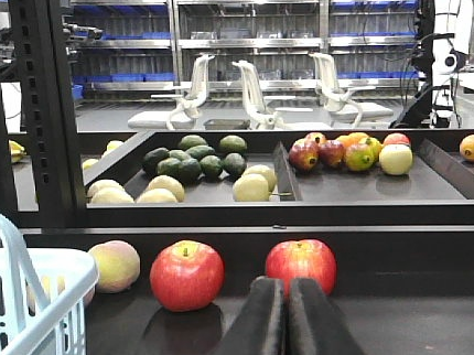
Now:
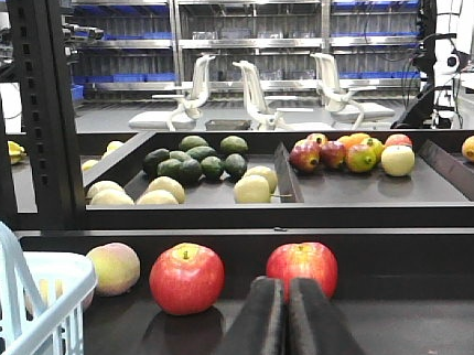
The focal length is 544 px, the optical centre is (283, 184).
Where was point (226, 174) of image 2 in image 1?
[225, 173]
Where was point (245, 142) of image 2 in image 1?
[244, 142]
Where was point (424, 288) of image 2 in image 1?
[422, 285]
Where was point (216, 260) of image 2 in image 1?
[216, 257]
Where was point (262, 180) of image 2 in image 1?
[261, 178]
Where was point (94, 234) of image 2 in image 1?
[94, 232]
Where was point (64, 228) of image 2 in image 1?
[64, 226]
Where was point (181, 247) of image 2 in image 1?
[181, 244]
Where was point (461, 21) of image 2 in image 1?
[459, 21]
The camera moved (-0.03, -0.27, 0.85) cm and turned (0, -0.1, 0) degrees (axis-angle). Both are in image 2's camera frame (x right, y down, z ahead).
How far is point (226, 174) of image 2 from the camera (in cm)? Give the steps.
In image 1: (225, 173)
Lens distortion: small
With the camera's turn undone = (225, 173) rotated by (0, 0.1, 0) degrees = (226, 173)
Parallax in y = 173 - 174 = -1 px, too small to triangulate
Depth by eye ≈ 142.9 cm
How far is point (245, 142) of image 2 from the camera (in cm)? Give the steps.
In image 1: (244, 142)
Lens distortion: small
With the camera's turn undone = (244, 142) rotated by (0, 0.1, 0) degrees = (245, 142)
Parallax in x = 245 - 245 = 0 px, too small to triangulate
Depth by eye ≈ 158.5 cm
